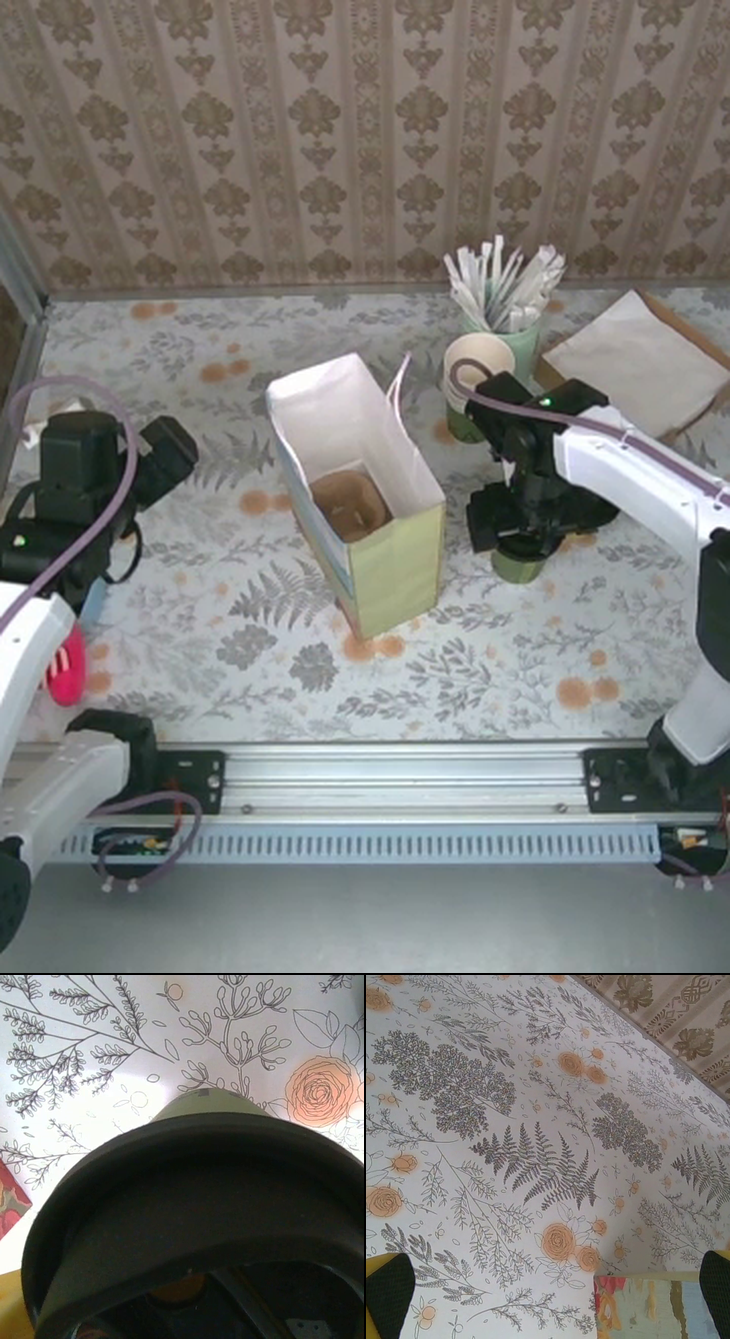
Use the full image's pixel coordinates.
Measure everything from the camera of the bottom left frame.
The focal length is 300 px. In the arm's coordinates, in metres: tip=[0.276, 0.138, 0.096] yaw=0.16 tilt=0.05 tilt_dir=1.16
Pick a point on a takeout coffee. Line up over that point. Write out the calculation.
Takeout coffee: at (220, 1202)
Going straight down, the gripper lands at: (211, 1160)
Offset right in the image: about -0.001 m
Offset up in the image: about 0.040 m (measured in the arm's xy plane; from this camera angle, the point appears below the landing spot)
Image right, in the arm's axes = (cos(yaw), sin(yaw)) = (cos(0.16), sin(0.16)) = (0.987, 0.159)
Image up, in the arm's axes = (-sin(yaw), cos(yaw)) = (-0.159, 0.987)
Move = offset right * image right + offset up * image up = -0.001 * (0.987, 0.159) + 0.040 * (-0.159, 0.987) = (-0.007, 0.039) m
New position = tip + move = (0.276, 0.138) + (-0.007, 0.039) = (0.269, 0.177) m
Length of the move = sqrt((-0.007)^2 + 0.039^2) = 0.040 m
Lined up before moving (within 0.02 m)? 0.040 >= 0.02, so no
